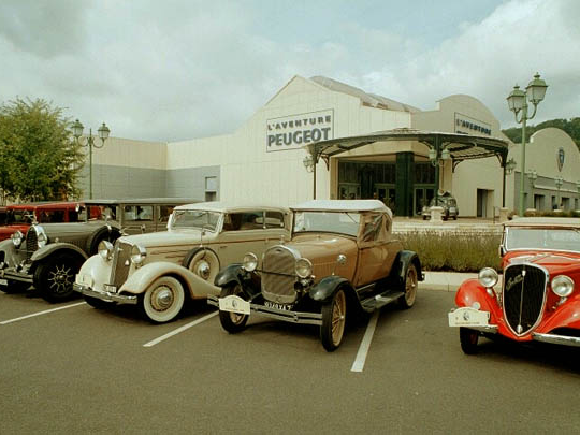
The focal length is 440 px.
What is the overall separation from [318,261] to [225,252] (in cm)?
261

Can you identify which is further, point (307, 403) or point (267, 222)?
point (267, 222)

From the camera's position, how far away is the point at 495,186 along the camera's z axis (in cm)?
3383

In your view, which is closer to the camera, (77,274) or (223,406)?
(223,406)

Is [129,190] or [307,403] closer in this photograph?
[307,403]

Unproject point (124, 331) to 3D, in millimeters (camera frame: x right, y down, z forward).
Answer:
(-2213, 1517, 5868)

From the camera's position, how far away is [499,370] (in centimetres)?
456

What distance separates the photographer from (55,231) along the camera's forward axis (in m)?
8.21

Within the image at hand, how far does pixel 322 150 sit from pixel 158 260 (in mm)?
18820

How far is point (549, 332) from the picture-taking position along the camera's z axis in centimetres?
432

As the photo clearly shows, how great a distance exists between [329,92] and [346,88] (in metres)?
4.81

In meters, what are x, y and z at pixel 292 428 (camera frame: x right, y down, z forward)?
(0.02, 1.57, 3.29)

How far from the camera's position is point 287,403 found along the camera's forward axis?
3711mm

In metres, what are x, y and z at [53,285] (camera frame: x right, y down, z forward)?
(-4.05, 1.15, 7.51)

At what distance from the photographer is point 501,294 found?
495cm

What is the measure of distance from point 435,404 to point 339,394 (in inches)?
31.9

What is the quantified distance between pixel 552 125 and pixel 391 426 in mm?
84297

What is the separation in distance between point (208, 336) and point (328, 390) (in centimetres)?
213

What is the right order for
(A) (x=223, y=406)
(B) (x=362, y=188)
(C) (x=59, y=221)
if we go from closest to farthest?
(A) (x=223, y=406), (C) (x=59, y=221), (B) (x=362, y=188)

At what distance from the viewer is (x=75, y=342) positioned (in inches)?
211

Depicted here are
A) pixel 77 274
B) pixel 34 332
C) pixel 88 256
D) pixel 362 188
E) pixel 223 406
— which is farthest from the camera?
pixel 362 188

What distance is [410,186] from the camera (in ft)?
84.3

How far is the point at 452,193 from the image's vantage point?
2840 centimetres
